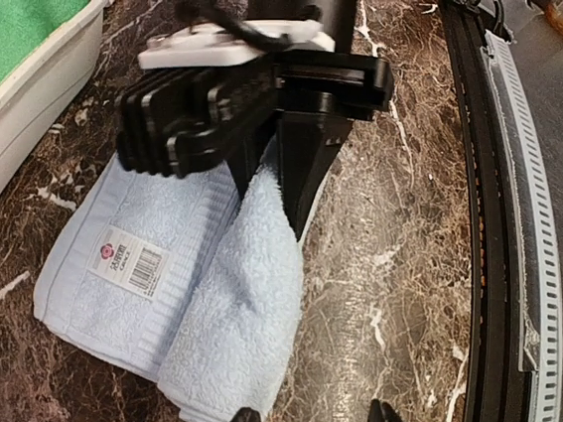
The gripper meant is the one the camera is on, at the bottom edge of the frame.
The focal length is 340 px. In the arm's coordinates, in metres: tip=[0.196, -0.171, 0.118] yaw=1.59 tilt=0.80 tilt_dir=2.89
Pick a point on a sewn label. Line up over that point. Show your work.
Sewn label: pixel (124, 260)
Where the gripper would land: (283, 399)
Offset right in the picture: about -0.088 m
Offset up in the picture: about 0.069 m
Picture right, in the arm's axes = (cos(yaw), sin(yaw)) = (cos(1.59), sin(1.59)) = (-0.019, 1.000)
Picture up, in the arm's axes = (-sin(yaw), cos(yaw)) = (-1.000, -0.019)
Move = offset right * picture right + offset up * picture up = -0.088 * (-0.019, 1.000) + 0.069 * (-1.000, -0.019) = (-0.067, -0.089) m
Goal = tip + move = (0.196, -0.171) + (-0.067, -0.089) = (0.129, -0.260) m
Length of the move = sqrt((-0.067)^2 + (-0.089)^2) = 0.111 m
Lined up to begin with (within 0.02 m)? 0.111 >= 0.02, so no
